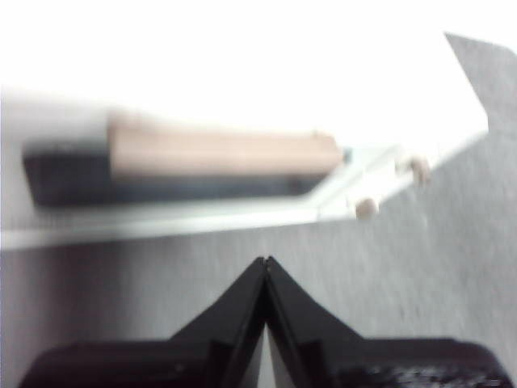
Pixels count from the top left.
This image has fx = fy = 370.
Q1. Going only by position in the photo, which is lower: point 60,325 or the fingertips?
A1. point 60,325

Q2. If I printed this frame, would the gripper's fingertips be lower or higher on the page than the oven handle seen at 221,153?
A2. lower

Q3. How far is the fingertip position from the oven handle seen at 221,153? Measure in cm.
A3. 9.5 cm

